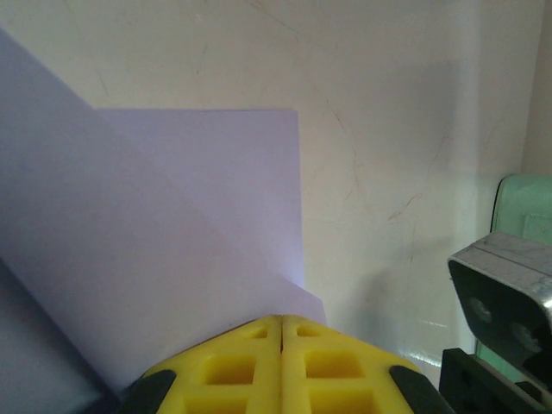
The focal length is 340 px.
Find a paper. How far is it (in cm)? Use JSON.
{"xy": [122, 256], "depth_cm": 6.3}
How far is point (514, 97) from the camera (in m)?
0.39
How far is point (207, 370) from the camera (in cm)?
6.8
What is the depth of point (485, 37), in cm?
25.0
